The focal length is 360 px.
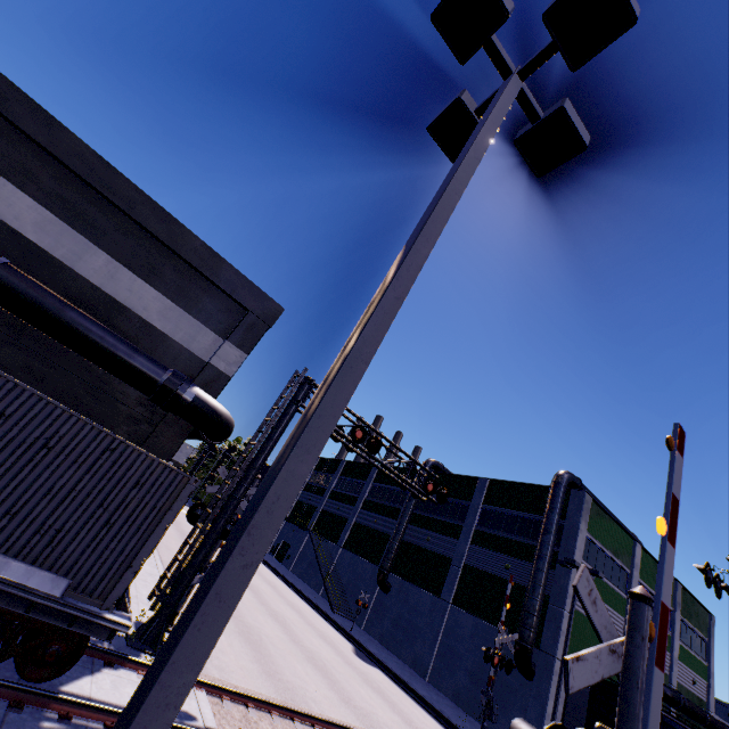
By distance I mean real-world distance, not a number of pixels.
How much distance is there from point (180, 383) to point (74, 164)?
25.1 ft

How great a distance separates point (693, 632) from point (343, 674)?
33938 mm

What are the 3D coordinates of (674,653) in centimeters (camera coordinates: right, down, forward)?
(2431, 2261, 2855)

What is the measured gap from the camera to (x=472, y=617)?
83.1 ft

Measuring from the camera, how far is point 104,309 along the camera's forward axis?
1141 centimetres

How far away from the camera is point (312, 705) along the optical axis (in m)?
12.5

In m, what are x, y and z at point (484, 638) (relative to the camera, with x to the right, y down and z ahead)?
(7.90, 18.00, 23.95)

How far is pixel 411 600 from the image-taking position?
2967 cm

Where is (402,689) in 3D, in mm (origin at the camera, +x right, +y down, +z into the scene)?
(2169, 18485, 20719)

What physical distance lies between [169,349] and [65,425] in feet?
19.0

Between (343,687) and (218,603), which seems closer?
(218,603)

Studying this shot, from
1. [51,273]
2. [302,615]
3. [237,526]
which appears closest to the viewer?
[237,526]

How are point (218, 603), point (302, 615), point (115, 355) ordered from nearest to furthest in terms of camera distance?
point (218, 603), point (115, 355), point (302, 615)

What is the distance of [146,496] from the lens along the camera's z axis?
735 cm

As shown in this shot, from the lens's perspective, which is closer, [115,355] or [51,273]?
[115,355]

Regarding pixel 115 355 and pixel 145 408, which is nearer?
pixel 115 355

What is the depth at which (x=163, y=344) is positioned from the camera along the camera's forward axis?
12195 millimetres

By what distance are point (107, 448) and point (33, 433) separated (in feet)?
3.81

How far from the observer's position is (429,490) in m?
15.1

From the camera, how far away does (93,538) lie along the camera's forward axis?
22.4 feet

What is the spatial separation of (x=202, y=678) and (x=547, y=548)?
21.4 metres

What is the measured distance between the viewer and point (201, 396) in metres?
11.3

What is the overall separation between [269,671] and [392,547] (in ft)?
69.3
